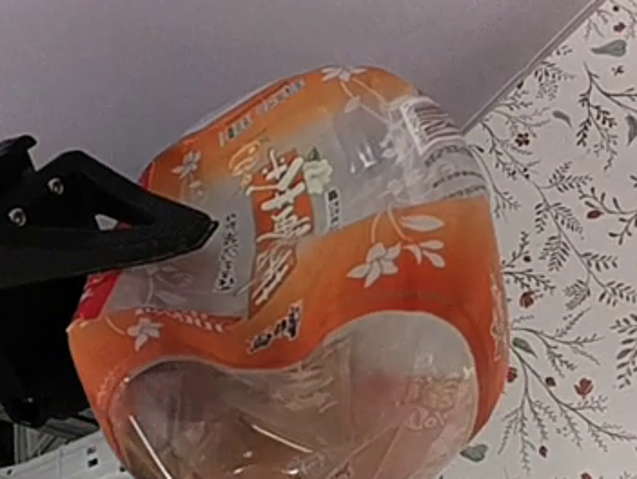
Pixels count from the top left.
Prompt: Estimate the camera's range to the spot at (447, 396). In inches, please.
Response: 4.5 inches.

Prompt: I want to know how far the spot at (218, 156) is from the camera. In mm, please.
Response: 205 millimeters.

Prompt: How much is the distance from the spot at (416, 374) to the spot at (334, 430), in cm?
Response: 2.0 centimeters.

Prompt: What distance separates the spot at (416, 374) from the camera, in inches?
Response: 4.5 inches.

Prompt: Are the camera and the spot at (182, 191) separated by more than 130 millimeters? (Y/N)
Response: Y.

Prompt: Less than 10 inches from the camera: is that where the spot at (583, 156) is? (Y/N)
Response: N.

